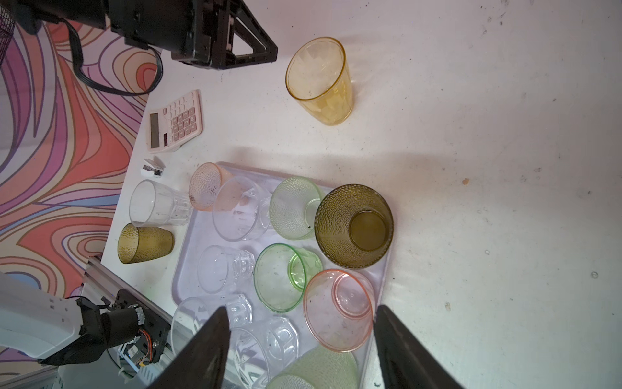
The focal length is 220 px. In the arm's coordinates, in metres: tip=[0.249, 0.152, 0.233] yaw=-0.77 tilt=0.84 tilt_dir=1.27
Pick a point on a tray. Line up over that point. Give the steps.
Tray: pixel (201, 235)
Spot straight below the gripper: (372, 276)
Offset right in the picture ≈ -0.325 m
Offset up in the picture ≈ 0.064 m
Picture right, in the arm's axes = (cos(yaw), sin(yaw)) = (cos(-0.77), sin(-0.77)) = (0.718, -0.696)
Picture up, in the arm's axes = (-sin(yaw), cos(yaw)) = (0.696, 0.718)
Move = offset right * picture right + offset up * picture up = -0.325 * (0.718, -0.696) + 0.064 * (0.696, 0.718) = (-0.189, 0.272) m
Target = tip + move = (0.249, 0.152) + (-0.189, 0.272) = (0.060, 0.424) m
Distance to move = sqrt((-0.189)^2 + 0.272^2) = 0.331 m
Lined up before the move (within 0.02 m)? 0.331 >= 0.02, so no
